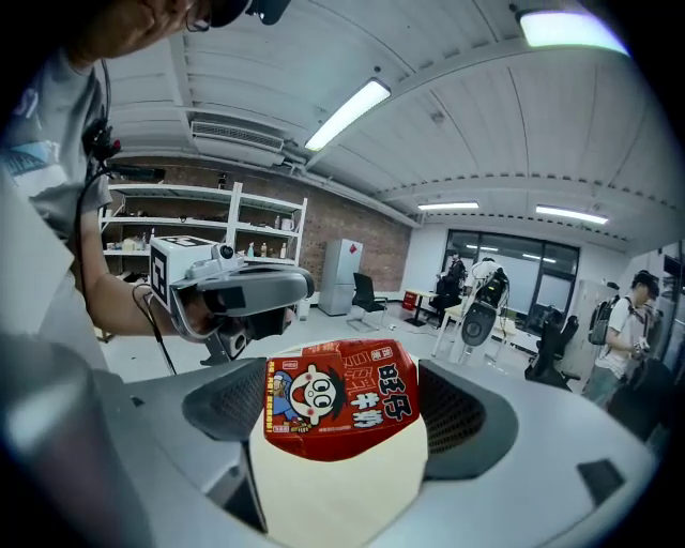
Give me the depth of point <409, 333>.
2.71 m.
Point <201, 237> is less than 4.2 m from camera, true? Yes or no?
Yes.
Distance from camera: which is greater, point <324, 254> or point <288, 253>?
Point <324, 254>.
Taking point <288, 216> as the closer one, how much farther is point <450, 244>?
1.23 m.
